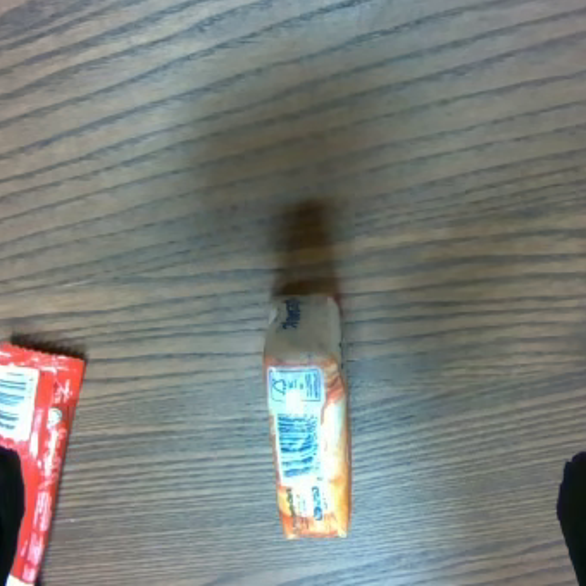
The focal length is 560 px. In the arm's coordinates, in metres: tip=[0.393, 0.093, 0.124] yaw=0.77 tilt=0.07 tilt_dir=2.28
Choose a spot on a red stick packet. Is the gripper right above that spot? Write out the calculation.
Red stick packet: at (37, 376)
Spot straight below the gripper: (295, 246)
Gap right in the picture ≈ -0.105 m
Gap up in the picture ≈ -0.054 m
Picture right, in the arm's axes = (cos(yaw), sin(yaw)) = (cos(0.77), sin(0.77)) = (0.718, 0.696)
Picture up, in the arm's axes = (-sin(yaw), cos(yaw)) = (-0.696, 0.718)
Move = gap right · picture right + gap up · picture up = -0.105 · (0.718, 0.696) + (-0.054) · (-0.696, 0.718) = (-0.038, -0.112) m
Goal = tip + move = (0.393, 0.093) + (-0.038, -0.112) = (0.355, -0.019) m
Distance to move = √((-0.038)² + (-0.112)²) = 0.118 m
Lined up (within 0.02 m)? 0.118 ≥ 0.02, so no
